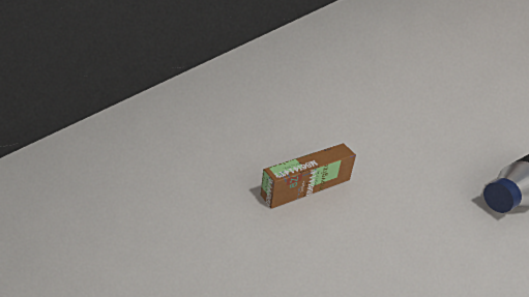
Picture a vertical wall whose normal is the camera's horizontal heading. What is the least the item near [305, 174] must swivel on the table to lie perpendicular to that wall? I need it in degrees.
56 degrees
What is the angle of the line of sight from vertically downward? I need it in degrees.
52 degrees
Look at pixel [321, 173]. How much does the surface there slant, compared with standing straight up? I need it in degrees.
0 degrees
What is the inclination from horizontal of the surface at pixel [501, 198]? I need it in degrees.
90 degrees
